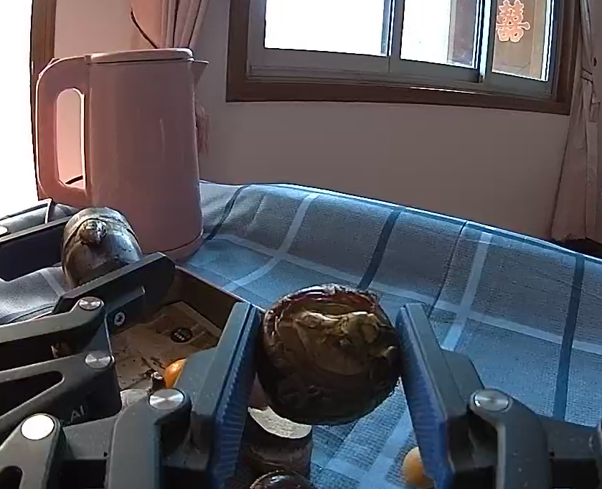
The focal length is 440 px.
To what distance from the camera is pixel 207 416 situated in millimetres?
77

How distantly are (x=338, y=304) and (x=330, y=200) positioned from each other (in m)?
0.403

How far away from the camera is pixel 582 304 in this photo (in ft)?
1.157

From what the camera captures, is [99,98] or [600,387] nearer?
[600,387]

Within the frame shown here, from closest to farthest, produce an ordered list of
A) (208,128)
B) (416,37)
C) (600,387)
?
1. (600,387)
2. (208,128)
3. (416,37)

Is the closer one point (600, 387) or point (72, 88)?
point (600, 387)

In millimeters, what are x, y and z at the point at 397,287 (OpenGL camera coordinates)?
(95, -43, -428)

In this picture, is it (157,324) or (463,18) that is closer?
(157,324)

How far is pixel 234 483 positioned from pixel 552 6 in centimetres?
240.3

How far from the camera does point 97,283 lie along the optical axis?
140 millimetres

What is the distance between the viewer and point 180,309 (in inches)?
14.79

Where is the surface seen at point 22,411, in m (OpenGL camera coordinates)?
(-0.066, -0.041, -0.085)

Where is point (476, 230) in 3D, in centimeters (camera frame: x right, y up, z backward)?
(18.3, 1.2, -43.4)

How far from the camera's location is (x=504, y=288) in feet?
1.281

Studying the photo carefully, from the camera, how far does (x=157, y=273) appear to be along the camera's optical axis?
0.162 metres

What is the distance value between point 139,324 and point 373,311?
0.295 m

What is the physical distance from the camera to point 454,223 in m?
0.447

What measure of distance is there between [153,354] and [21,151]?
1.002 meters

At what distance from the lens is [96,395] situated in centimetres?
10.1

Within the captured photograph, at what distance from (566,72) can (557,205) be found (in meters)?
0.730

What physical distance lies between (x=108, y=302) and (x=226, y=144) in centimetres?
114.2

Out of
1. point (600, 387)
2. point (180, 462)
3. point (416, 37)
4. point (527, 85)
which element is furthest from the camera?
point (527, 85)

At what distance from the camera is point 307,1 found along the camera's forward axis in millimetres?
1262
